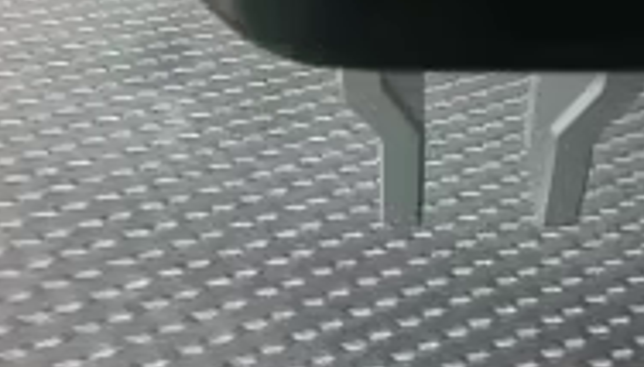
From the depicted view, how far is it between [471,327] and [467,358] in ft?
0.06

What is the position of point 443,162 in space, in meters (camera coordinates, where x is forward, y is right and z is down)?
(0.524, 0.062, -0.010)

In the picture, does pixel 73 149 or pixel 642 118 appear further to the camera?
pixel 642 118

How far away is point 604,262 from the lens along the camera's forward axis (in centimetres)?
47.7

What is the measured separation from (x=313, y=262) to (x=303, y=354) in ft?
0.18

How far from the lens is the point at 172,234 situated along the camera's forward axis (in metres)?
0.46

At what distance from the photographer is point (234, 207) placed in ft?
1.56

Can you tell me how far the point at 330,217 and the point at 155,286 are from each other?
9.0 centimetres

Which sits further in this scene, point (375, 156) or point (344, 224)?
point (375, 156)

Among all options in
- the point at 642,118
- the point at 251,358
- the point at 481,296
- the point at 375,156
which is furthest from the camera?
the point at 642,118

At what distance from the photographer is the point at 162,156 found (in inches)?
19.71

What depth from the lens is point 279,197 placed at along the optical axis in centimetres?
48.5

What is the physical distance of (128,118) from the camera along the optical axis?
52.2cm

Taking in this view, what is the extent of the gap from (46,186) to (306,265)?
0.12 meters

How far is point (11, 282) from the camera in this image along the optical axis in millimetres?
421

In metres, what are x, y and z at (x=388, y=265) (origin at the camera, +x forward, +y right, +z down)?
(0.455, 0.029, 0.036)

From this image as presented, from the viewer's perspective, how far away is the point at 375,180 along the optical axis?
0.51 meters

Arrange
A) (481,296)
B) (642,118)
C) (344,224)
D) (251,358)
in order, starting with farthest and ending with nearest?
1. (642,118)
2. (344,224)
3. (481,296)
4. (251,358)

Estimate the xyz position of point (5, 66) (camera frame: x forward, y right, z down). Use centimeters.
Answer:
(54.7, -16.1, -6.0)

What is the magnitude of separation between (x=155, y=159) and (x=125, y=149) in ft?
0.05

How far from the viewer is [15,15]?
590 mm

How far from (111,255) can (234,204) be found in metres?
0.06
